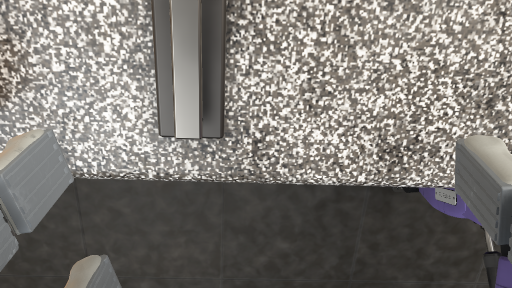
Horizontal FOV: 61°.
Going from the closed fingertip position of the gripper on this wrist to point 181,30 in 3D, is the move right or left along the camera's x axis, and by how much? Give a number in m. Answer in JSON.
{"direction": "left", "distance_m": 0.046}

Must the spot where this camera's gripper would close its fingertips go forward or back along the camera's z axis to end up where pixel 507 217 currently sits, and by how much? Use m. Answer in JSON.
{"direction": "back", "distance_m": 0.034}

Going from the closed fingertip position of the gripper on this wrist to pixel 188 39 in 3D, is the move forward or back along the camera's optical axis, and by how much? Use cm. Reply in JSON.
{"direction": "forward", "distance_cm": 9.9}

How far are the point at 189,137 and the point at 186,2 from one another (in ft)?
0.274

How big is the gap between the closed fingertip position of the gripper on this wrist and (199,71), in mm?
129

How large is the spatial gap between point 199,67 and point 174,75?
16mm

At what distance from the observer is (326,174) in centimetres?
32.4

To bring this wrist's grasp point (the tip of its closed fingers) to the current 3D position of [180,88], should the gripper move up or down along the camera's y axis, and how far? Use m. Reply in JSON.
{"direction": "up", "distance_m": 0.051}

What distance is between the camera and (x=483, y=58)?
28.7cm

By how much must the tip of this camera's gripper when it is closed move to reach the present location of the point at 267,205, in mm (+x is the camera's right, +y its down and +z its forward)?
(29, 156, 1073)

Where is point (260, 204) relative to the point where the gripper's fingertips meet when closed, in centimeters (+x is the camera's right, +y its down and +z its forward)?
(0.9, 15.3, 107.1)

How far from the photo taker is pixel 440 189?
890 millimetres

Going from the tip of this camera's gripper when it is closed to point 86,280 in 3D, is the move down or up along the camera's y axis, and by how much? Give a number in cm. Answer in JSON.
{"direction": "down", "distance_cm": 3.1}

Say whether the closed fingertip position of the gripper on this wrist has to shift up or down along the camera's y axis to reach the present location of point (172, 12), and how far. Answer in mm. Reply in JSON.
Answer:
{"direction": "up", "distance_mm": 91}

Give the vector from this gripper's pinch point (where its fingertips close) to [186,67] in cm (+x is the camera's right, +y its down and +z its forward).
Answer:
(-4.5, -6.2, 10.6)

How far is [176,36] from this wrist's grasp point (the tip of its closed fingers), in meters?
0.135

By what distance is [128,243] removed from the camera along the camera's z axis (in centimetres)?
127.2

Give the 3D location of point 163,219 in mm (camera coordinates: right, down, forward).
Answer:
(-263, 214, 1238)

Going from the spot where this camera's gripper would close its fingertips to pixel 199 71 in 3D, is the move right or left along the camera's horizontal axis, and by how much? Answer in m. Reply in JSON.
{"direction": "left", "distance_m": 0.037}

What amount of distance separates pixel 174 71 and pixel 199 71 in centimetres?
1.5
